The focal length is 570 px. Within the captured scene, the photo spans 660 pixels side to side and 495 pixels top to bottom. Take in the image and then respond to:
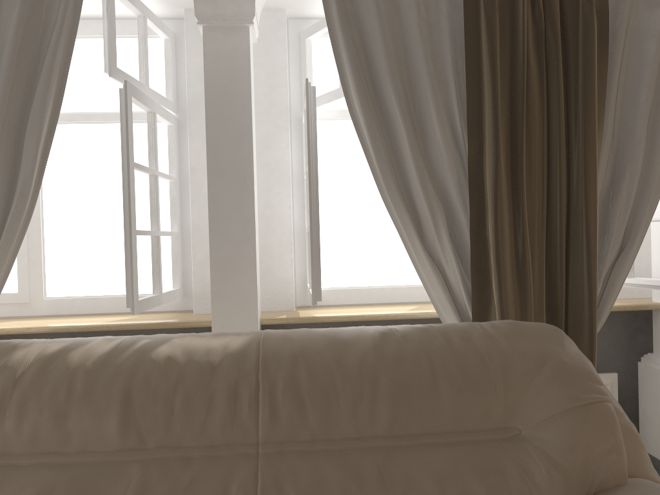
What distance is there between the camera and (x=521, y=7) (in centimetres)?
208

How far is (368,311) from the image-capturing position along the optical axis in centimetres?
273

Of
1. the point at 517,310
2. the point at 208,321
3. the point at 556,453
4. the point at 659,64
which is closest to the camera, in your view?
the point at 556,453

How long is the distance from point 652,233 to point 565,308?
963mm

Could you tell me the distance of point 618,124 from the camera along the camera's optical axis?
7.40 feet

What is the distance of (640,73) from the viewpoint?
7.25 ft

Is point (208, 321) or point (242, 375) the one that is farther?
point (208, 321)

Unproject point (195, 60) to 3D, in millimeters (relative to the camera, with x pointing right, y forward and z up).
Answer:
(-660, 2806, 916)

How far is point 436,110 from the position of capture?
2.14 m

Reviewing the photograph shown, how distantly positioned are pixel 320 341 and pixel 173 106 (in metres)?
1.80

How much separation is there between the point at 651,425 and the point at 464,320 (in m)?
1.30

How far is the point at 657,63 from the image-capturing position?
2192mm

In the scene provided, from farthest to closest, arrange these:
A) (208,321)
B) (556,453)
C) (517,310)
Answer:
(208,321)
(517,310)
(556,453)

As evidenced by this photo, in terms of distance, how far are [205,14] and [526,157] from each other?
1447 millimetres

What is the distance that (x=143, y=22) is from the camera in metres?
2.55

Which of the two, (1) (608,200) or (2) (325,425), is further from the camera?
(1) (608,200)

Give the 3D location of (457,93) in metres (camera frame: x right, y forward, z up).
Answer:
(0.48, 2.16, 0.58)

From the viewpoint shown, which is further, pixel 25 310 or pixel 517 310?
pixel 25 310

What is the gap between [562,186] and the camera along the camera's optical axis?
2.12 metres

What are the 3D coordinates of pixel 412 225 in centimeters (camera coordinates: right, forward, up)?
(31, 215, 8)

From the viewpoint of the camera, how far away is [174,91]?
2878mm

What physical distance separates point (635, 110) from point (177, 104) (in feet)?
6.86

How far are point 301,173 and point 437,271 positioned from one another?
3.53 ft
